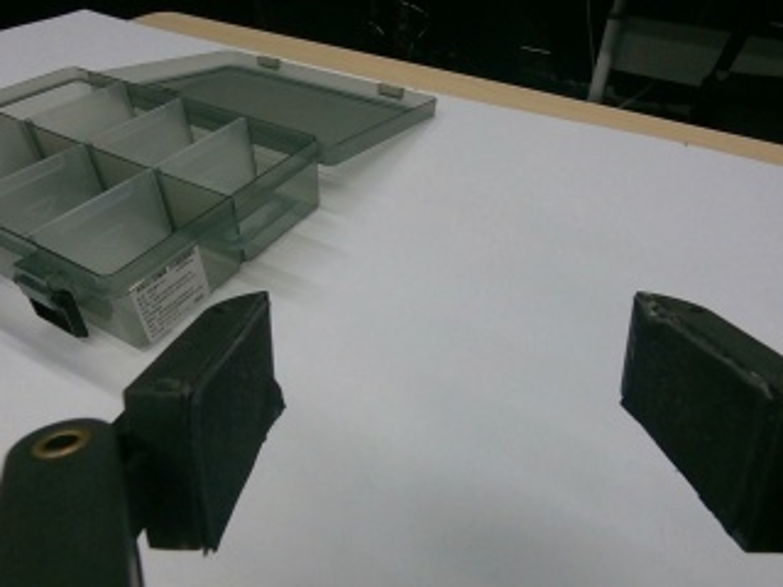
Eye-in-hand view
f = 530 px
Quick one: is the white label closer to the lens than the lid, or farther? -> closer
Toward the white label: must the lid shift left or right in the frame? -> left
With respect to the lid, does the white label appear down or up in the frame? -> down
